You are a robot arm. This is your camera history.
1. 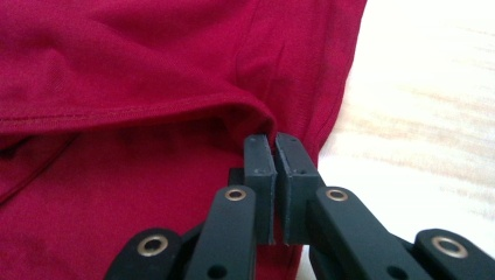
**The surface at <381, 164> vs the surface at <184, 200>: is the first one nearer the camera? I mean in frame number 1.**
no

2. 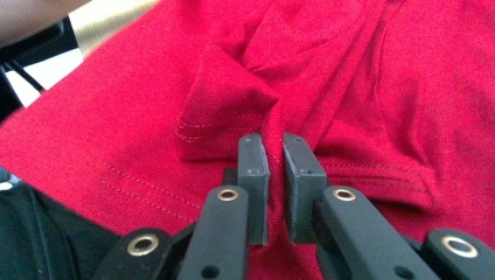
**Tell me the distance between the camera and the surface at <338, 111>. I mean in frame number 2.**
0.139 meters

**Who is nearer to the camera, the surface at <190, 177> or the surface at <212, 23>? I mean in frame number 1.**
the surface at <190, 177>

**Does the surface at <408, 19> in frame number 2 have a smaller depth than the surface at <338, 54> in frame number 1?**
no

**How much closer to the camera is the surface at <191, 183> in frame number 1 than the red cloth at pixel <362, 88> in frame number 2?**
0.028 meters

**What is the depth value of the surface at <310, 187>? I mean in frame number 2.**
0.073 meters

